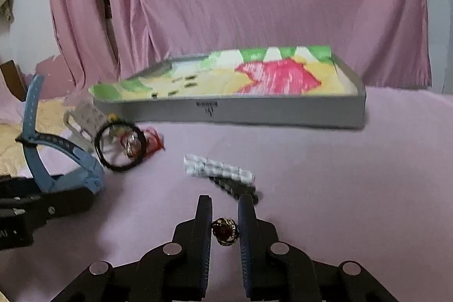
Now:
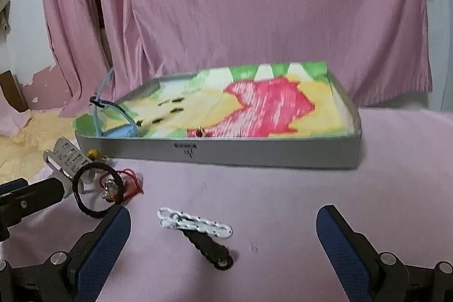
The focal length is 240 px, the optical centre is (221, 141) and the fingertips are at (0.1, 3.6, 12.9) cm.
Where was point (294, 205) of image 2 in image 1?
[310, 155]
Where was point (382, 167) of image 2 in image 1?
[386, 131]
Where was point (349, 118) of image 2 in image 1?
[353, 88]
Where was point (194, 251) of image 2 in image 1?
[221, 192]
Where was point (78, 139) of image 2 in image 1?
[96, 106]
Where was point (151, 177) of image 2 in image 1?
[172, 136]
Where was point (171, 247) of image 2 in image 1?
[198, 189]
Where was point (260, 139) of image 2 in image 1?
[277, 96]
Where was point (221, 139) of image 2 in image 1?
[241, 97]
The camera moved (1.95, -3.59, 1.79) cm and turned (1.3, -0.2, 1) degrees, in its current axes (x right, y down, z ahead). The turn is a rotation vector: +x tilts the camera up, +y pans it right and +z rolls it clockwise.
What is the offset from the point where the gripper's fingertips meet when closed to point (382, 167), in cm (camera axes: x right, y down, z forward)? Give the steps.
In image 1: (386, 131)
Lens distortion: too large to triangulate
Estimated depth ≈ 19.6 cm
Right of the camera ≈ 15.8 cm
Down from the camera ≈ 2.6 cm
From the fingertips = (right, down, depth) - fingertips = (15.8, 2.6, 19.6) - (0.1, 3.6, 12.9) = (15.7, -1.0, 6.7) cm
Would closing now pinch that exact spot? no
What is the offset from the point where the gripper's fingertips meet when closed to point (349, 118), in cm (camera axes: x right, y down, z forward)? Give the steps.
In image 1: (353, 88)
Lens distortion: too large to triangulate
Estimated depth ≈ 24.2 cm
Right of the camera ≈ 14.5 cm
Down from the camera ≈ -2.6 cm
From the fingertips = (right, down, depth) - fingertips = (14.5, -2.6, 24.2) - (0.1, 3.6, 12.9) = (14.4, -6.2, 11.3) cm
Would closing now pinch that exact spot? no
